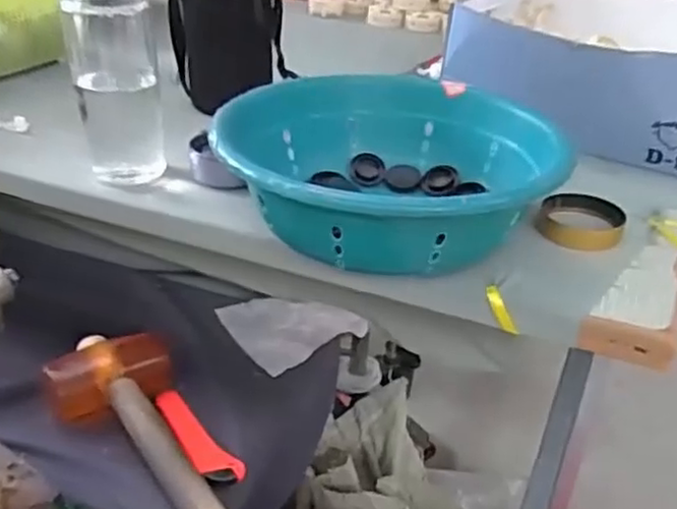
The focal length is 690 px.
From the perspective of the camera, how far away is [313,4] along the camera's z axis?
122.7 centimetres

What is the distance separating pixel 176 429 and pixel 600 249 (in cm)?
39.6

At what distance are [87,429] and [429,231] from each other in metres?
0.362

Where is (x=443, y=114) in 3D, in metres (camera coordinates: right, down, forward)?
(0.097, -0.124, 0.637)

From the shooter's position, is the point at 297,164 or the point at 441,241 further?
the point at 297,164

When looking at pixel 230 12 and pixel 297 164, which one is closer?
pixel 297 164

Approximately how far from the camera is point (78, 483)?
55.0 centimetres

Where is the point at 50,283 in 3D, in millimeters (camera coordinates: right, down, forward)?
(-315, 35, 770)

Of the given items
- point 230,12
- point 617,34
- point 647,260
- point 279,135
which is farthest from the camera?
point 617,34

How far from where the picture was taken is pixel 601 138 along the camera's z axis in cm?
70.5

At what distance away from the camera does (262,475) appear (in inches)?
25.57

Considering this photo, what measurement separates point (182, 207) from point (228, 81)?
8.32 inches

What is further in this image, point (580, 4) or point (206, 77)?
point (580, 4)

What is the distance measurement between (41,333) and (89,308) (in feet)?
0.189

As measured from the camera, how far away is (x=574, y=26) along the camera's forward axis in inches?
35.79

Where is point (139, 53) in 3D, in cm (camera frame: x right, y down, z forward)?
(-16.8, -16.8, 61.6)

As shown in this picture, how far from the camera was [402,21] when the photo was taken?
1184 millimetres

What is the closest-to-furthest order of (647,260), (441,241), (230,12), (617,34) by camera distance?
(441,241) < (647,260) < (230,12) < (617,34)

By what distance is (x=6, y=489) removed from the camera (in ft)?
1.702

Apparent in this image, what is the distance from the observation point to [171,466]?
548 mm

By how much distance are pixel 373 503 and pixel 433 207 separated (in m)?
0.393

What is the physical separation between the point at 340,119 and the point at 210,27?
0.703 feet

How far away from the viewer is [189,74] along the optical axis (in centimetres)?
78.5
